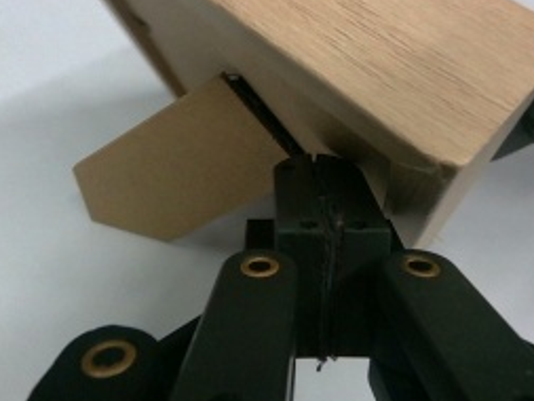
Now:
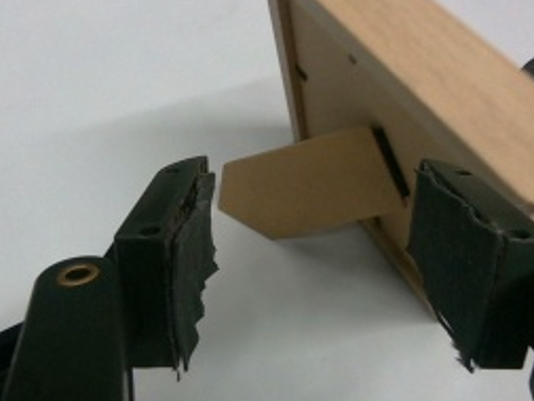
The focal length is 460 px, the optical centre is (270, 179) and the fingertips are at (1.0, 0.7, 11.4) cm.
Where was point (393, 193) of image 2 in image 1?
[282, 157]
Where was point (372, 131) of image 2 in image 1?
[229, 84]
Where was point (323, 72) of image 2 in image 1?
[159, 16]
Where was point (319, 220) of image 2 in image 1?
[205, 211]
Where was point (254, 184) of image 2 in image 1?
[117, 183]
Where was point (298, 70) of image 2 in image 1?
[136, 19]
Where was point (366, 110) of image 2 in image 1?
[218, 56]
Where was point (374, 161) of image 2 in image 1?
[245, 122]
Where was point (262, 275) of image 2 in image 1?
[158, 287]
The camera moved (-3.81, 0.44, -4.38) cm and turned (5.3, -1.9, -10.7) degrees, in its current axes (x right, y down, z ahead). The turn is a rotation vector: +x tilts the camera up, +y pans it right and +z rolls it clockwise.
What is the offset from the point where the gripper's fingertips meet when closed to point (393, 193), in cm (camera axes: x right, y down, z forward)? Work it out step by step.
Same point in image 1: (282, 157)
Lens distortion: small
With the camera's turn undone = (282, 157) rotated by (-5.3, 1.9, 10.7) degrees = (297, 203)
Shift in x = 297 − 393 = -96 px
Pixels from centre = 297 − 270 = 27 px
Depth = (focal length × move right − pixels from centre × move ahead) / shift = (460 × (-3.81) − 27 × (-4.38)) / (-96) = (-1752.6 − (-118.26)) / (-96) = -1634.34 / (-96) = 17.0 cm
Right of the camera = (x − centre x) × depth / focal length = (393 − 270) × 17.0 / 460 = 4.5 cm
Down from the camera = (y − centre y) × depth / focal length = (193 − 179) × 17.0 / 460 = 0.5 cm
Offset = (right, down, depth) − fingertips = (4.5, 0.5, 17.0) − (1.0, 0.7, 11.4) = (3.5, -0.2, 5.6) cm
Would closing now pinch that exact spot? no
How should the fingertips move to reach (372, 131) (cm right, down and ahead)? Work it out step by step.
Same point in image 1: (229, 84)
Lens distortion: small
With the camera's turn undone = (229, 84) rotated by (-5.3, 1.9, 10.7) degrees = (259, 123)
Shift in x = 259 − 372 = -113 px
Pixels from centre = 259 − 270 = -11 px
Depth = (focal length × move right − pixels from centre × move ahead) / shift = (460 × (-3.81) − (-11) × (-4.38)) / (-113) = (-1752.6 − 48.18) / (-113) = -1800.78 / (-113) = 15.9 cm
Right of the camera = (x − centre x) × depth / focal length = (372 − 270) × 15.9 / 460 = 3.5 cm
Down from the camera = (y − centre y) × depth / focal length = (131 − 179) × 15.9 / 460 = -1.7 cm
Offset = (right, down, depth) − fingertips = (3.5, -1.7, 15.9) − (1.0, 0.7, 11.4) = (2.5, -2.4, 4.5) cm
Would closing now pinch that exact spot? no
